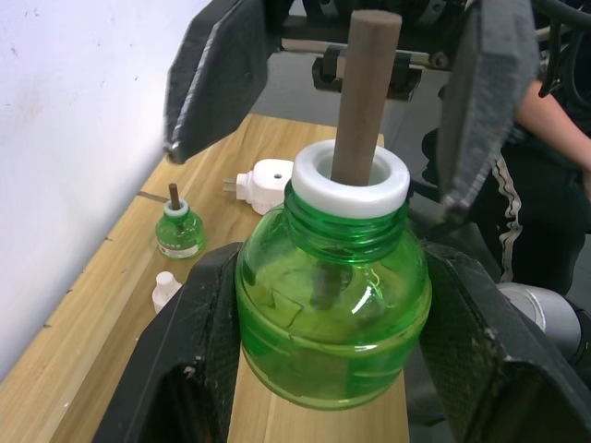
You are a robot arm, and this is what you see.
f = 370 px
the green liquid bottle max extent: 0.057 m.
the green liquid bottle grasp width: 0.039 m.
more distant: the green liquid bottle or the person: The person.
